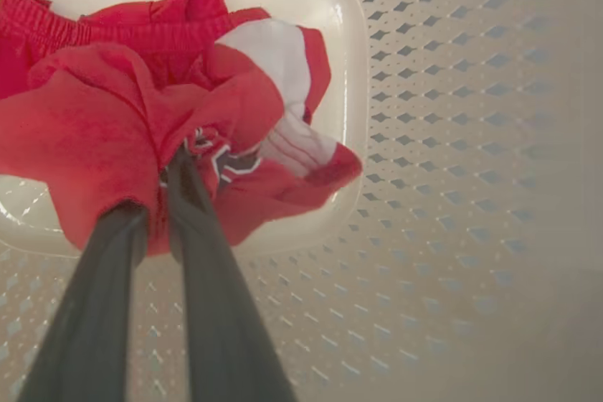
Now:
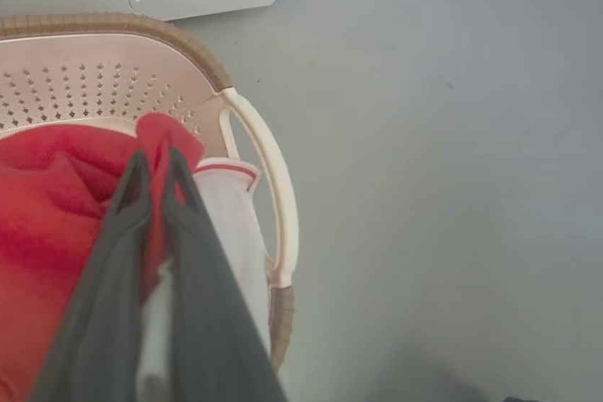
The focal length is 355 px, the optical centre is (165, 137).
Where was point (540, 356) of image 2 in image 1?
out of view
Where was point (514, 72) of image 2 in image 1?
out of view
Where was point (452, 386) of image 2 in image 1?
out of view
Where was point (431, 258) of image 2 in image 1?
out of view
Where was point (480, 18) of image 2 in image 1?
out of view
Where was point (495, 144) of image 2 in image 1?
out of view
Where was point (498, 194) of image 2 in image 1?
out of view
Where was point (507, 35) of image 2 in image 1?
out of view
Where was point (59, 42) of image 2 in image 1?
out of view
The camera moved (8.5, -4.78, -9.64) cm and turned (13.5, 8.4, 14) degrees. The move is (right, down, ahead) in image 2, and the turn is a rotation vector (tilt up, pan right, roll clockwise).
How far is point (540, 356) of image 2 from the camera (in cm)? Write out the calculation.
Same point in image 1: out of view, so can't triangulate
Depth by eye ~ 39.5 cm
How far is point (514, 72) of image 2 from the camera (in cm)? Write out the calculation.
Same point in image 1: out of view, so can't triangulate
Depth by eye ~ 46.3 cm
